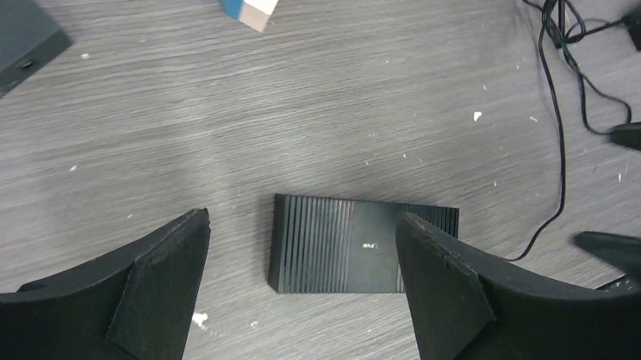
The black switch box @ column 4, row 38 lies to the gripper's left.
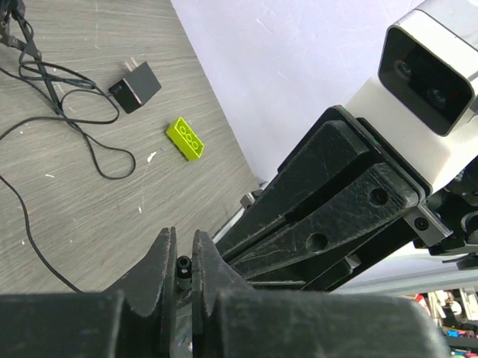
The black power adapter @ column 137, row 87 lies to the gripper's left.
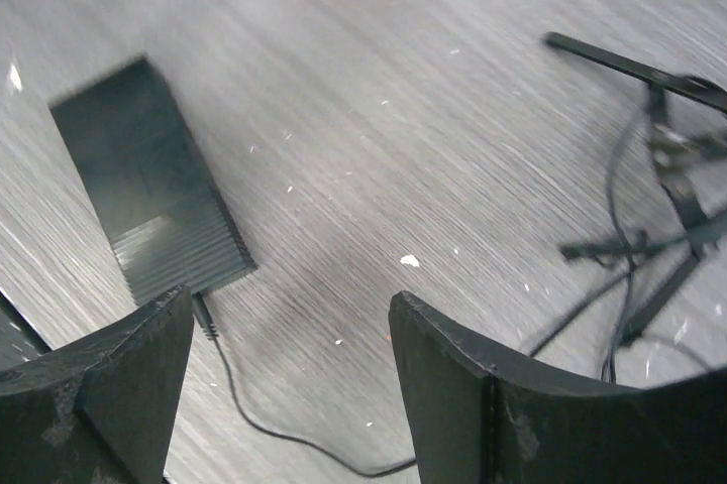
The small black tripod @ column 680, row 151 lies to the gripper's right.
